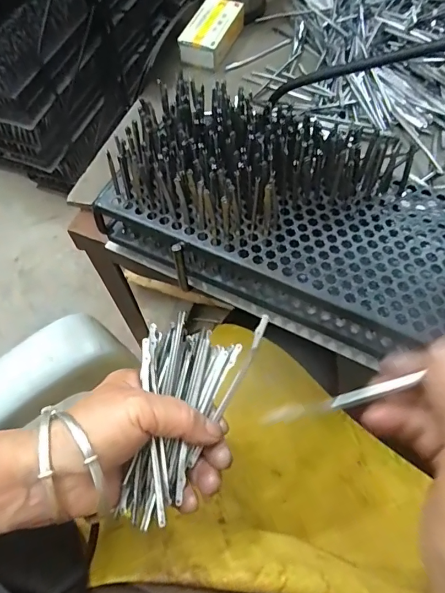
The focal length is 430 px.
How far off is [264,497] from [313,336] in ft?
0.439

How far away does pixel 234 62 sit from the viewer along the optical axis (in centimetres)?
52.1

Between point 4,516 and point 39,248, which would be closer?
point 4,516

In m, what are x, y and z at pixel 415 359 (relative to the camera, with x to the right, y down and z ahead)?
(0.096, 0.031, 0.223)

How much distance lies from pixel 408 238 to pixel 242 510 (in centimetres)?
24.4

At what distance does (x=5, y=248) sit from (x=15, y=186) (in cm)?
19.6

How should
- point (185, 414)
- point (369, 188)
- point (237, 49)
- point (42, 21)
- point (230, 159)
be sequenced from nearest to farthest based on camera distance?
1. point (185, 414)
2. point (230, 159)
3. point (369, 188)
4. point (237, 49)
5. point (42, 21)

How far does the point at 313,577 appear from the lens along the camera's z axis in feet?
0.945

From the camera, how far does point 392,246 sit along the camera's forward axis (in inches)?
12.96

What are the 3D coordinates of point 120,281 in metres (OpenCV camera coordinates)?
(-0.116, -0.018, 0.478)

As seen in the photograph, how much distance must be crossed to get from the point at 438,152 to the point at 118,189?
1.109 ft

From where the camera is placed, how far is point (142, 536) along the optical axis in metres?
0.302

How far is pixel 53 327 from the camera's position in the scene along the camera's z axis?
1.042ft

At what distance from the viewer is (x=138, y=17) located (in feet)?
3.169

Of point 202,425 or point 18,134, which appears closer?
point 202,425

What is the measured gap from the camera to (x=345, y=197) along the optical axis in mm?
345

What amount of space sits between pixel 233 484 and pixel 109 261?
0.826 ft

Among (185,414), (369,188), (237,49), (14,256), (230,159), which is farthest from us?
(14,256)

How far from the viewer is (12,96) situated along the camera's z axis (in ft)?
2.408

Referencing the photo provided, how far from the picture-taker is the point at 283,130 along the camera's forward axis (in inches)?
12.73

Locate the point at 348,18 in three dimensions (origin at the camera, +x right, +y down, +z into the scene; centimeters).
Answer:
(15.9, -35.2, 53.1)

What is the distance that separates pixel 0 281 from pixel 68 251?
0.167 meters

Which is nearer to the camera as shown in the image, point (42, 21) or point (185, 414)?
point (185, 414)
